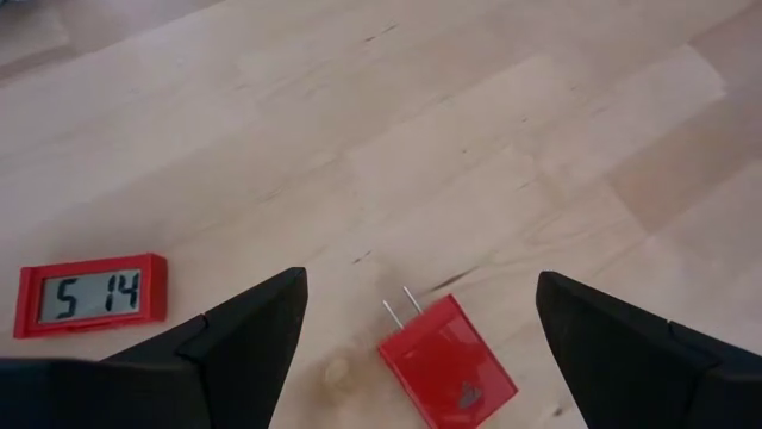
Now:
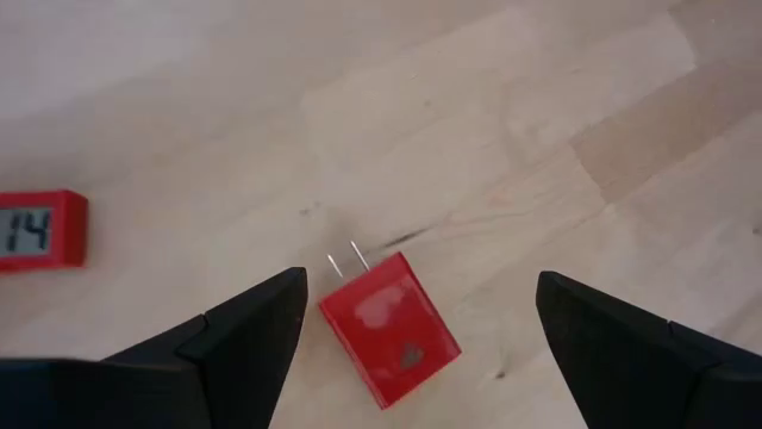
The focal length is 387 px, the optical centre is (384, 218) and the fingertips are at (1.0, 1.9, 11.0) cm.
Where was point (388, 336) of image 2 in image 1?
[445, 375]
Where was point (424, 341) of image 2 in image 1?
[480, 380]
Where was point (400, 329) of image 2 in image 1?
[455, 368]
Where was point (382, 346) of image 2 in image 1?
[440, 385]
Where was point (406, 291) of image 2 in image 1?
[458, 331]
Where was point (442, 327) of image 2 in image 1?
[496, 365]
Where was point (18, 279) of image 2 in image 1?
[113, 336]
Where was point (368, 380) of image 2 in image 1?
[429, 419]
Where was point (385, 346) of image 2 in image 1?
[442, 385]
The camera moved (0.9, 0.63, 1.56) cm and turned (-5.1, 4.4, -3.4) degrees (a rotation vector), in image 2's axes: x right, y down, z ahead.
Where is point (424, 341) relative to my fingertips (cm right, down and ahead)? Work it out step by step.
In image 1: (480, 380)
Lens distortion: small, but there's too little parallax to triangulate reliably
Depth ≈ 17.4 cm
Right of the camera = (x − centre x) × depth / focal length = (424 − 384) × 17.4 / 387 = 1.8 cm
Down from the camera = (y − centre y) × depth / focal length = (341 − 218) × 17.4 / 387 = 5.5 cm
Offset = (right, down, depth) − fingertips = (1.8, 5.5, 17.4) − (1.0, 1.9, 11.0) = (0.8, 3.6, 6.4) cm
Between the fingers? no
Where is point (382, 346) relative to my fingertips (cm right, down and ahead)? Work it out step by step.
In image 1: (440, 385)
Lens distortion: small
Corrected for the turn = (440, 385) rotated by (5.1, -4.4, 3.4) degrees = (400, 347)
Parallax in x = 400 − 382 = 18 px
Pixels from centre = 400 − 384 = 16 px
Depth = (focal length × move right − pixels from centre × move ahead) / parallax = (387 × 0.9 − 16 × 1.56) / 18 = (348.3 − 24.96) / 18 = 323.34 / 18 = 18.0 cm
Right of the camera = (x − centre x) × depth / focal length = (382 − 384) × 18.0 / 387 = -0.1 cm
Down from the camera = (y − centre y) × depth / focal length = (346 − 218) × 18.0 / 387 = 6.0 cm
Offset = (right, down, depth) − fingertips = (-0.1, 6.0, 18.0) − (1.0, 1.9, 11.0) = (-1.1, 4.1, 7.0) cm
Between the fingers? no
